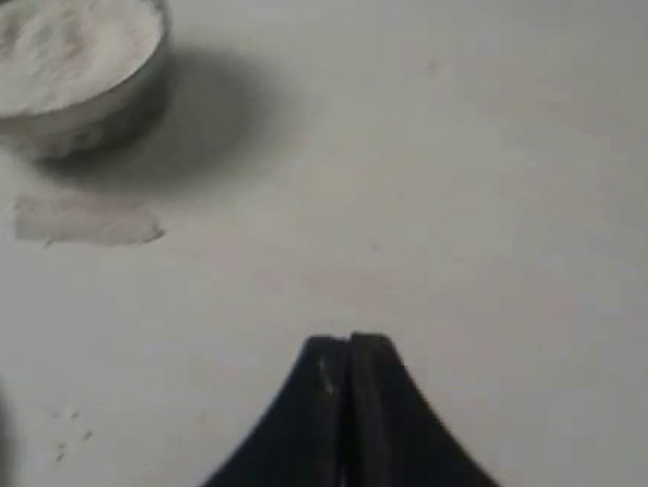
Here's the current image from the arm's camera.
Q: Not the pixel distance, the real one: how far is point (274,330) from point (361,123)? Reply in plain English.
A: Around 0.159 m.
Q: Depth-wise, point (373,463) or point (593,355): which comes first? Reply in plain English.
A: I'd say point (373,463).
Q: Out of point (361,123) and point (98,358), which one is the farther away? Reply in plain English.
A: Point (361,123) lies farther out.
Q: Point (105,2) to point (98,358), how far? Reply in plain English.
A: roughly 0.230 m
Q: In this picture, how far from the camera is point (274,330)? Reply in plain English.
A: Looks like 0.392 m.
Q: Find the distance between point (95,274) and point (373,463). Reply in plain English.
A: Around 0.361 m.
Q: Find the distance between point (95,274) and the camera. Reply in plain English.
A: Depth: 0.418 m.
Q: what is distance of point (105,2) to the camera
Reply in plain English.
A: Roughly 0.472 m.
